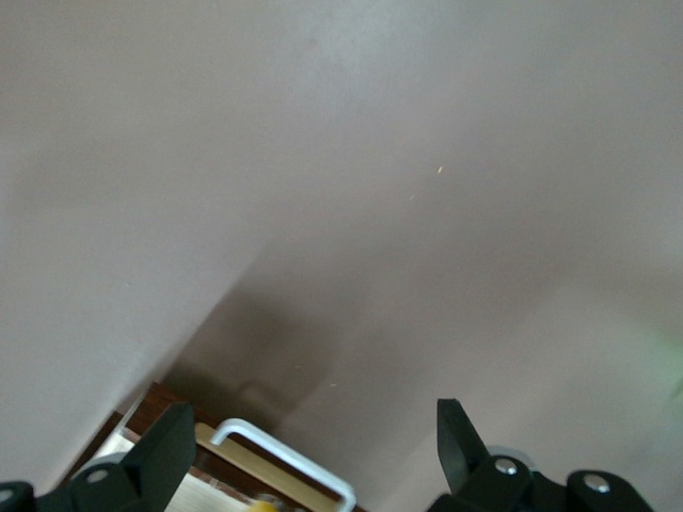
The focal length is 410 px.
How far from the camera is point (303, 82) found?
1.504 feet

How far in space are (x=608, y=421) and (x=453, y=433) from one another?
645 millimetres

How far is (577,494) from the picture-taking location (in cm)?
9.3

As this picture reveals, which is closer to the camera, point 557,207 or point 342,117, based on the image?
point 342,117

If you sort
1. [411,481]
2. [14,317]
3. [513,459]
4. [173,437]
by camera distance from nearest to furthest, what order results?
[513,459] < [173,437] < [14,317] < [411,481]

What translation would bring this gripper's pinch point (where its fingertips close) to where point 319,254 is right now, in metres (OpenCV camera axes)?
(-0.020, -0.064, 0.353)

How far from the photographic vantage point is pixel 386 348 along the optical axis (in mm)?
561

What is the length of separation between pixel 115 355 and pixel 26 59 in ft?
1.170

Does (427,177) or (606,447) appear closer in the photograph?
(427,177)

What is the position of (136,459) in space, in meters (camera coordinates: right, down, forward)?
(-0.058, 0.056, 0.114)

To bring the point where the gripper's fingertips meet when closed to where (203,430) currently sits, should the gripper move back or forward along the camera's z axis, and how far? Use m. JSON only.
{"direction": "forward", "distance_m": 0.251}

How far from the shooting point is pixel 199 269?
1.684 ft

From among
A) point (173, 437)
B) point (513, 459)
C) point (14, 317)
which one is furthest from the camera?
point (14, 317)

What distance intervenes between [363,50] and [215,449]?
444 mm

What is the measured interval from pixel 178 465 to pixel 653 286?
0.636 m

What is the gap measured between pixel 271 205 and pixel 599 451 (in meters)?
0.621

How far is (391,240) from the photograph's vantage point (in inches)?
20.36

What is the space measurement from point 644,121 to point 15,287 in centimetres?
79.1

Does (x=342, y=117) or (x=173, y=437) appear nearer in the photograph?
(x=173, y=437)

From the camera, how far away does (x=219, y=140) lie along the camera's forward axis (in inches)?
18.54

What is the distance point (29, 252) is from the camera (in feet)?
1.618

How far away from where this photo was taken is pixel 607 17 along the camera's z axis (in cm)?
45.5

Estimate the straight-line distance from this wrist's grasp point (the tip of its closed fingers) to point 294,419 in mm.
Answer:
458

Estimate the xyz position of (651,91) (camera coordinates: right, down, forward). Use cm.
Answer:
(36.1, -19.6, 48.1)

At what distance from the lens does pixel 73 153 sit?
46.5 centimetres

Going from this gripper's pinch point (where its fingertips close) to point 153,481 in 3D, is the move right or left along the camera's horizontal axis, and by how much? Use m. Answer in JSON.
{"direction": "left", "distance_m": 0.044}

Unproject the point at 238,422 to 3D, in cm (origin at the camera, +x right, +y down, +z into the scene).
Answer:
(-10.6, 16.6, 41.3)
